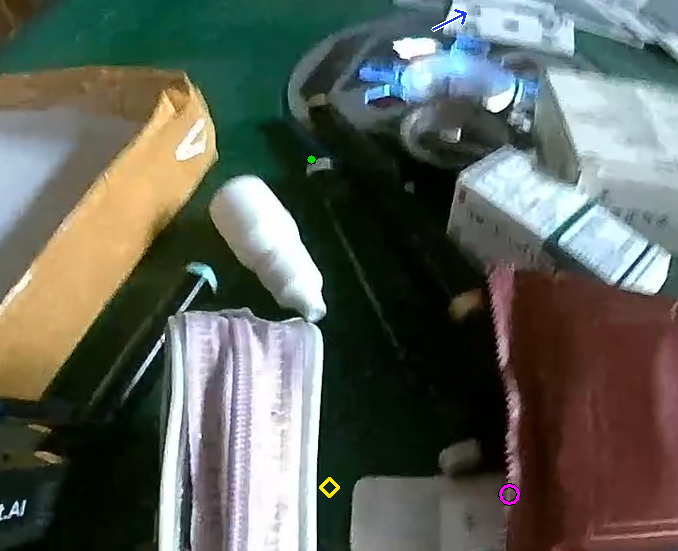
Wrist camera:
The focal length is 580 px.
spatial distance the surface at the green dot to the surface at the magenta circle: 19.1 cm
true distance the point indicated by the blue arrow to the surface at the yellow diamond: 33.8 cm
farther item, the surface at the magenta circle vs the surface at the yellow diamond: the surface at the yellow diamond
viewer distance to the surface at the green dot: 27.9 cm
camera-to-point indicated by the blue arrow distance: 37.5 cm
